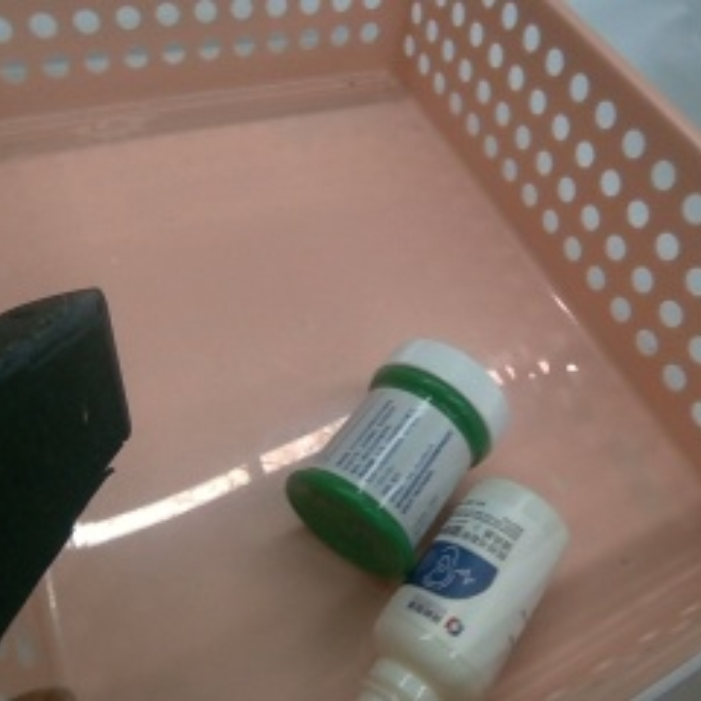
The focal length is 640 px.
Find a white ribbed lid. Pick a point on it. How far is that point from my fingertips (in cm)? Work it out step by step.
Where the fingertips would meet: pixel (431, 323), depth ≈ 10.8 cm
White ribbed lid: pixel (430, 357), depth ≈ 17.6 cm
Ahead = object depth - fingertip depth = 17.6 - 10.8 = 6.8 cm
Right of the fingertips ≈ 0.3 cm
Down from the fingertips ≈ 0.6 cm
Total distance = √(ahead² + right² + down²) = √(6.8² + 0.3² + 0.6²) = 6.8 cm
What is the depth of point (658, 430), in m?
0.219
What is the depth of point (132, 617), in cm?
16.2
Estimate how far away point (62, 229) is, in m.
0.228
